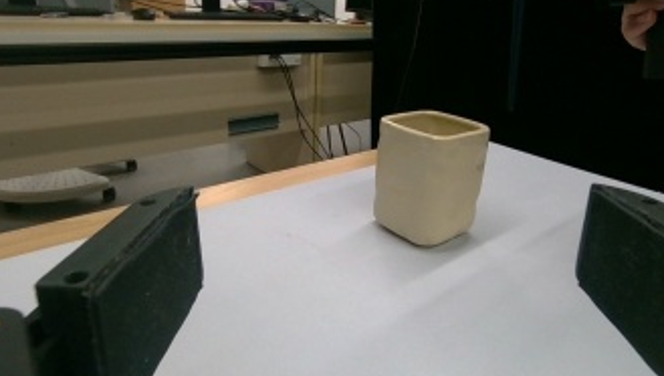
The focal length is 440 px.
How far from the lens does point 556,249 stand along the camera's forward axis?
409 mm

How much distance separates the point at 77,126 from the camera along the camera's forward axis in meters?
1.31

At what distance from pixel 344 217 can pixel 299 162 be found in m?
1.49

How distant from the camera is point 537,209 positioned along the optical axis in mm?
493

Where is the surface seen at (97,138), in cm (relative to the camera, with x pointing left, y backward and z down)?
(72.1, -135.9, -15.3)

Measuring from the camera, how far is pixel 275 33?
1389 millimetres

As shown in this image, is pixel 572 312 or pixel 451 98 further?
pixel 451 98

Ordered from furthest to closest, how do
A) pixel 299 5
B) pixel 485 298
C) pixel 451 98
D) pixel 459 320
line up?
1. pixel 299 5
2. pixel 451 98
3. pixel 485 298
4. pixel 459 320

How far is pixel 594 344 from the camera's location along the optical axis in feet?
0.96

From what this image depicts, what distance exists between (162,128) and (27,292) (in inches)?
48.13

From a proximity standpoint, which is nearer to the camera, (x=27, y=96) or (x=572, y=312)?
(x=572, y=312)

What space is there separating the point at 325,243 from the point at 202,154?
213.5cm

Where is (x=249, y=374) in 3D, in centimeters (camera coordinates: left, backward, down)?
(4.9, -26.2, 11.0)

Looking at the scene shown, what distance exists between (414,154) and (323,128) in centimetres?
156.5

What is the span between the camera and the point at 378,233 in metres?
0.43

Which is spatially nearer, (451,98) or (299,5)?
(451,98)

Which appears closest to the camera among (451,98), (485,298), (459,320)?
(459,320)

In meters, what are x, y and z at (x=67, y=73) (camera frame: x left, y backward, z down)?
(0.750, -1.248, -0.324)

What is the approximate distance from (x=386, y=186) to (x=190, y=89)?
1.23 metres

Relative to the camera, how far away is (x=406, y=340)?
293 mm

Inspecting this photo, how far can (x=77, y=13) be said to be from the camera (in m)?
1.39

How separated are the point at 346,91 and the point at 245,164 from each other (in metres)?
0.74

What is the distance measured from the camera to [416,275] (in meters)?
0.36
